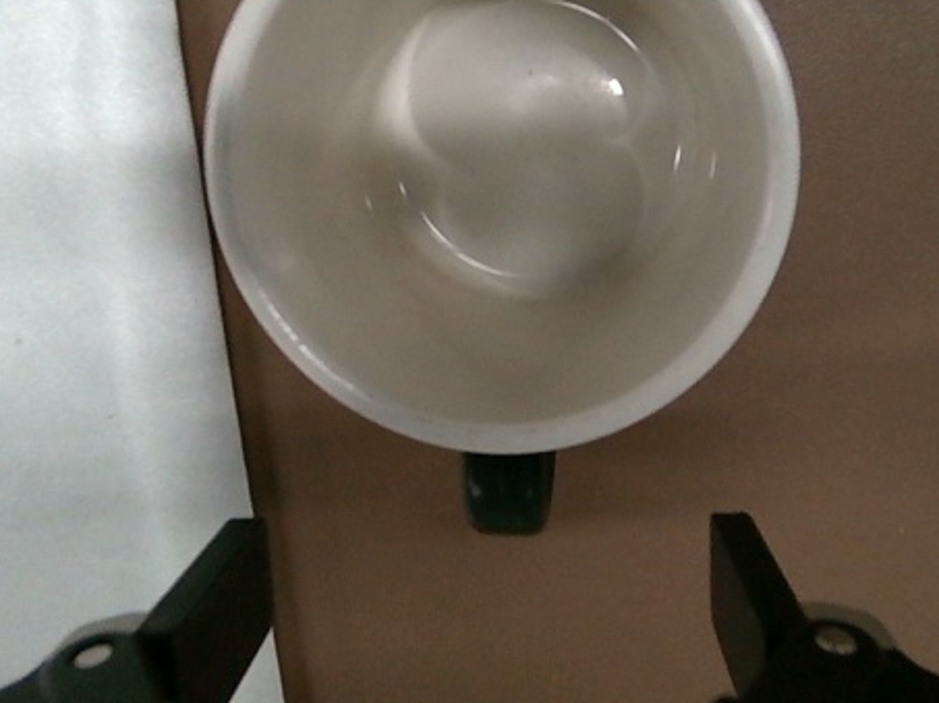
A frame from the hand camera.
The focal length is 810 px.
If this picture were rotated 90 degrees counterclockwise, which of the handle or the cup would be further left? The cup.
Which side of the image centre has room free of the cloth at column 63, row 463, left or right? Right.
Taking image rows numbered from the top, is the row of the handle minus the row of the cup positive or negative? Positive.
